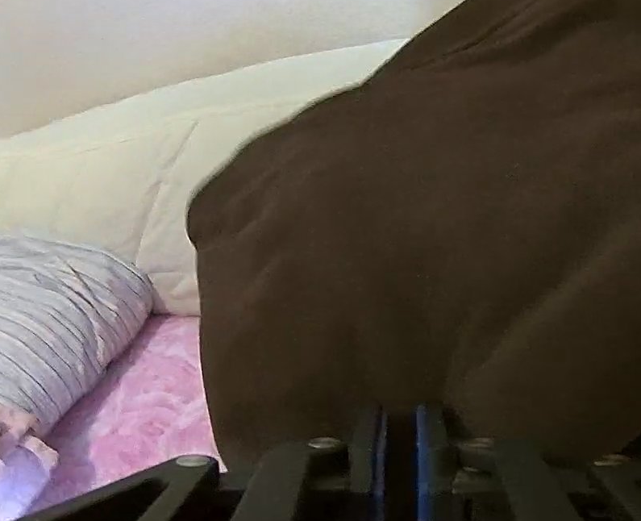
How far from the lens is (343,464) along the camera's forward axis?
0.108m

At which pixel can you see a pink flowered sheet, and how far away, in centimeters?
(142, 402), 81.4 centimeters

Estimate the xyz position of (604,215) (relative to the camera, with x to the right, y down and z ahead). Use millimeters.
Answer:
(77, -13, 150)

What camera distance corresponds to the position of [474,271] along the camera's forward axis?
6.41 inches

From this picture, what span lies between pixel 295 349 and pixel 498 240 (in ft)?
0.221

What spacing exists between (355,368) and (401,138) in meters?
0.098

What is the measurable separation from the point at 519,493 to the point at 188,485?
0.051 meters

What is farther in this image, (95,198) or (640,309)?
(95,198)

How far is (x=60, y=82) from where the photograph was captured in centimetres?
88.9

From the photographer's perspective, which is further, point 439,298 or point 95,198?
point 95,198

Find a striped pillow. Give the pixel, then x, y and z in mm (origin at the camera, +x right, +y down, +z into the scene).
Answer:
[19, 311], at (-478, 73, 855)

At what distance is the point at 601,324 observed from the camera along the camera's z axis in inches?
5.07

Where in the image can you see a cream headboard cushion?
(101, 175)

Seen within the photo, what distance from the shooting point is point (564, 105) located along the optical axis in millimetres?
193

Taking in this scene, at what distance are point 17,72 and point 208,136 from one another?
44.0cm

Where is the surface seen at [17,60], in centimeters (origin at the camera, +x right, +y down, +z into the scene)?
(-53.1, -34.1, 89.2)

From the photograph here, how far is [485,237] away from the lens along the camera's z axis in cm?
16.8

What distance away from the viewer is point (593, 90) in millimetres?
193

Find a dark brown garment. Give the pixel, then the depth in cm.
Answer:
(545, 199), 16.7 cm

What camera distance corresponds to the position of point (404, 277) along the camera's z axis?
0.174 metres

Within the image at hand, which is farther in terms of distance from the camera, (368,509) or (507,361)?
(507,361)
